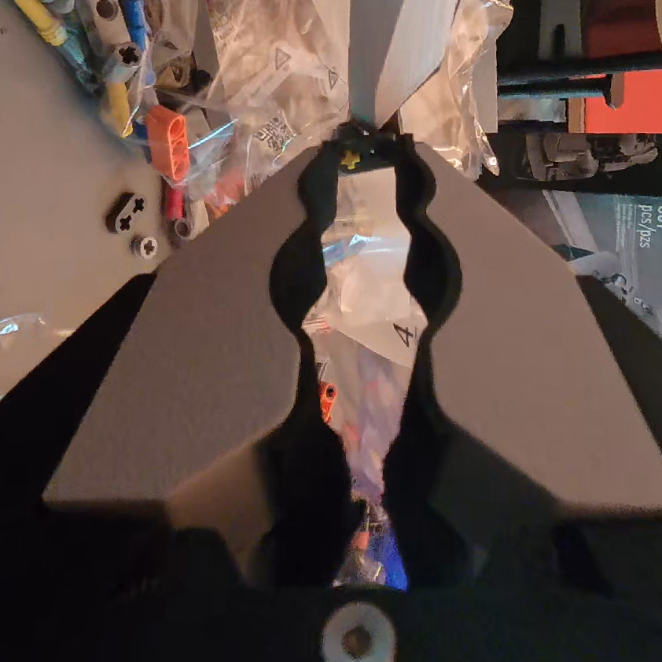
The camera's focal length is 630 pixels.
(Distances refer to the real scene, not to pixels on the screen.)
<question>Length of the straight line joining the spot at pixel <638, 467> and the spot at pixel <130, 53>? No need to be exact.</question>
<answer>Around 6 in, point to point.</answer>
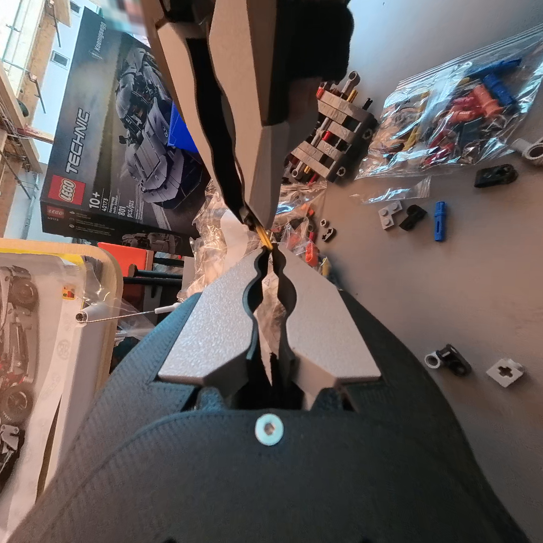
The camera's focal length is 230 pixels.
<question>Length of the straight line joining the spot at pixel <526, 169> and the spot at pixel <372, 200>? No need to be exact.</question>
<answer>Around 3 in, point to point.</answer>
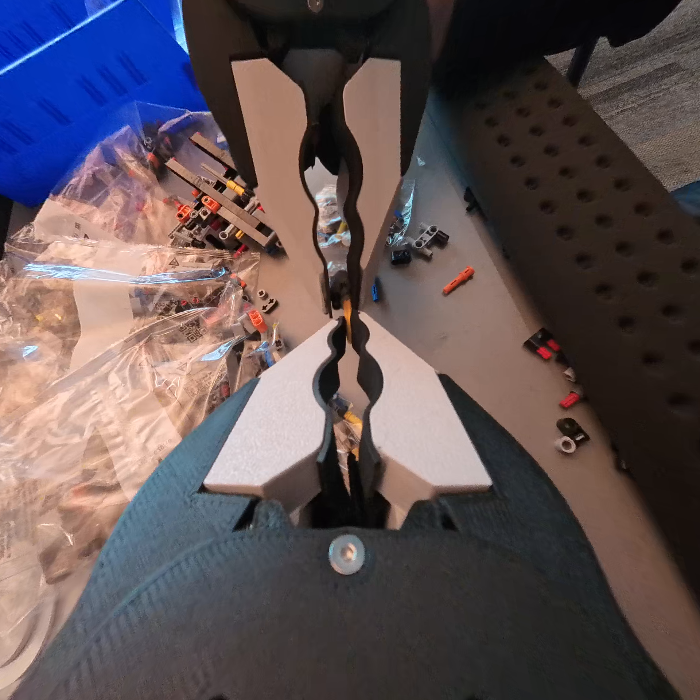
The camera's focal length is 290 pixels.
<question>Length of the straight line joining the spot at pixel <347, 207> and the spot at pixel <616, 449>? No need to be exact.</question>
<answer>Around 8 in, point to point.</answer>
